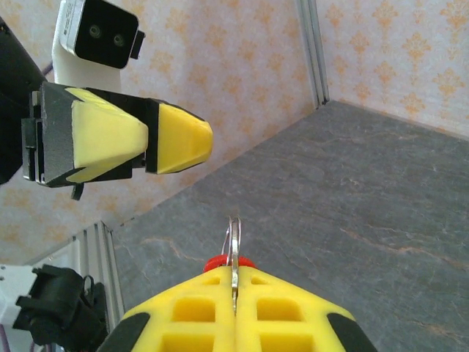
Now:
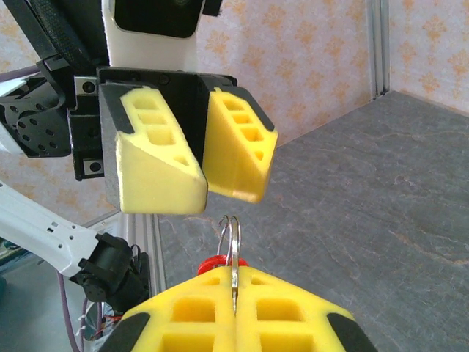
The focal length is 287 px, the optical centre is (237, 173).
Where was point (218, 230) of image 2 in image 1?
[177, 249]
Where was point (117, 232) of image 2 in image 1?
[68, 264]
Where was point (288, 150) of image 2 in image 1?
[241, 163]
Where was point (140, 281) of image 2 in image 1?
[95, 314]
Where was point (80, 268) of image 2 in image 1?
[20, 308]
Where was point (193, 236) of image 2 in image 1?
[151, 258]
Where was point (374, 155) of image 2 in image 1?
[321, 159]
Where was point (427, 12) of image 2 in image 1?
[351, 29]
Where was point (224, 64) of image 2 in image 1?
[170, 82]
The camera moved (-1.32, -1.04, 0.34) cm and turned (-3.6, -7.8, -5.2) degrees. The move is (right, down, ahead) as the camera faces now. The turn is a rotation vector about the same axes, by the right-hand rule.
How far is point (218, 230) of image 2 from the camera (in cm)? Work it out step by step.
Same point in image 1: (177, 249)
Lens distortion: small
With the camera's turn undone = (177, 249) rotated by (3.6, 7.8, 5.2) degrees = (212, 225)
Shift in x = 212 − 218 = -6 px, too small to triangulate
Estimated depth ≈ 59.2 cm
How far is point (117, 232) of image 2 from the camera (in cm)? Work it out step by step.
Same point in image 1: (68, 264)
Lens distortion: small
With the camera's turn undone = (68, 264) rotated by (3.6, 7.8, 5.2) degrees = (113, 227)
Shift in y = 227 − 232 = -5 px, too small to triangulate
Estimated depth ≈ 70.3 cm
